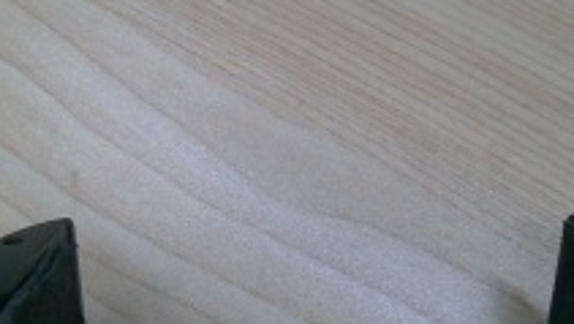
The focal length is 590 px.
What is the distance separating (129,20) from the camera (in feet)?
0.458

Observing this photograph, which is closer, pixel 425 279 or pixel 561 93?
pixel 425 279

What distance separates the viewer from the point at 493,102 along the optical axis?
0.131 meters

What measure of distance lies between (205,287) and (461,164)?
0.188ft

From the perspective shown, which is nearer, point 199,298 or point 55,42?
point 199,298

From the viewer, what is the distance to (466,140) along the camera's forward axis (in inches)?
4.94

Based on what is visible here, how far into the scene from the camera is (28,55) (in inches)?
5.22

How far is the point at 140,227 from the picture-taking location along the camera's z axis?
111 millimetres

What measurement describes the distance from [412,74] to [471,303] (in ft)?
0.175

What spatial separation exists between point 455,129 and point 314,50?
36 millimetres

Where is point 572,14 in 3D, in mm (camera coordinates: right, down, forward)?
(68, -35, 147)

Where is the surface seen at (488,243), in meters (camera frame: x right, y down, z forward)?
(0.038, 0.016, 0.113)

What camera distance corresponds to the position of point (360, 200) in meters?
0.117

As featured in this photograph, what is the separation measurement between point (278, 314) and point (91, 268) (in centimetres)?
3.5

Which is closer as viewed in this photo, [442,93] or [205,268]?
[205,268]

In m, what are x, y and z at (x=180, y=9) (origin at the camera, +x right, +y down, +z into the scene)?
(-0.025, -0.036, 0.143)

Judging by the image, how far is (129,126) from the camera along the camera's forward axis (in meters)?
0.123

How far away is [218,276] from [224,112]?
0.122 ft

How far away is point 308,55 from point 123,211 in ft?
0.180

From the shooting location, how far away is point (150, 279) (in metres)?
0.105

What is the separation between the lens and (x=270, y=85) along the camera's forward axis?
0.430 feet
